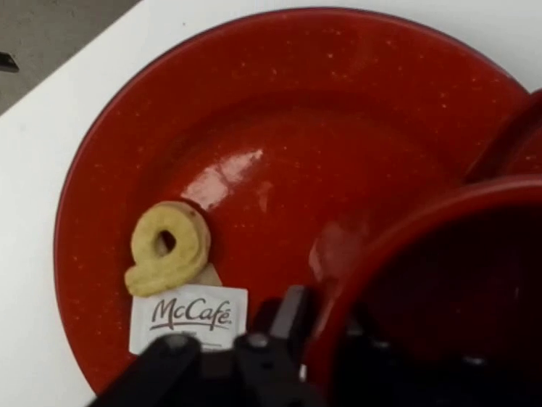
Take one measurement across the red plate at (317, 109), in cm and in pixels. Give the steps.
Real size ~ 22.4 cm
Edge pixels: (55, 261), (470, 48)
Apparent size = sqrt((470 - 55)**2 + (261 - 48)**2) = 466 px
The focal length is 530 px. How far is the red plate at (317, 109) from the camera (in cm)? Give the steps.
Distance = focal length * real size / apparent size = 530 * 22.4 / 466 = 25.5 cm
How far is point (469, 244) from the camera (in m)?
0.191
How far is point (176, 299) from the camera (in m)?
0.294
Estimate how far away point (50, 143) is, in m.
0.295
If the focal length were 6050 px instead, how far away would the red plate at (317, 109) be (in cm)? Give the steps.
Distance = focal length * real size / apparent size = 6050 * 22.4 / 466 = 290.8 cm
